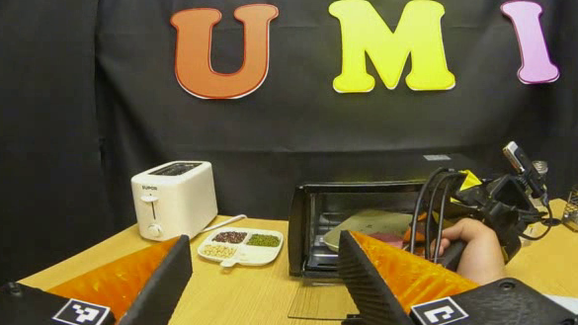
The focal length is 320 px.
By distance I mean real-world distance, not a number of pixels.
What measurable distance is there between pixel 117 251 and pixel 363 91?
694 mm

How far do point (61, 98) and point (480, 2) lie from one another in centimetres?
119.6

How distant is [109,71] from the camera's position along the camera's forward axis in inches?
28.84

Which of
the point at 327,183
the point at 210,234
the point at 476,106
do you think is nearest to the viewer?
the point at 327,183

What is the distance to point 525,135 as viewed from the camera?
27.71 inches

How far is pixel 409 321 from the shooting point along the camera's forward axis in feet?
0.26

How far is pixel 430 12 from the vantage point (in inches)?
27.96

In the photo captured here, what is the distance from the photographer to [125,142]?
82.4cm

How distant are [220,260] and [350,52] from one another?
624 millimetres

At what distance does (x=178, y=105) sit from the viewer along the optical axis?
791 millimetres

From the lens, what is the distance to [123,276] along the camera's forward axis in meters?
0.10

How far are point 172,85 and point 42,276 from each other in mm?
628

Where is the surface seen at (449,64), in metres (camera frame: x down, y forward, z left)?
(-0.270, 0.720, -0.429)

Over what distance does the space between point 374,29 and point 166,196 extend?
67.7 cm

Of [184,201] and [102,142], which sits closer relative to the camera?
[184,201]

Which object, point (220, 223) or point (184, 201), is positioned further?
point (220, 223)

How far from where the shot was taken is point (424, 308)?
0.08 m

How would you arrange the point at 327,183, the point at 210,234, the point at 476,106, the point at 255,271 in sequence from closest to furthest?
the point at 327,183
the point at 255,271
the point at 210,234
the point at 476,106

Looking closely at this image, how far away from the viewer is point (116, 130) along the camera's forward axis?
0.81 m

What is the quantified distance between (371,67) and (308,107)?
0.20 meters

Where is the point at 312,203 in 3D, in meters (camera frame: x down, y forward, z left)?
(0.071, 0.466, -0.035)

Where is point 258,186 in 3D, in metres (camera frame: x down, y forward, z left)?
(0.071, 0.814, 0.078)

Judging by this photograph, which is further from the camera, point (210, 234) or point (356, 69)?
point (356, 69)
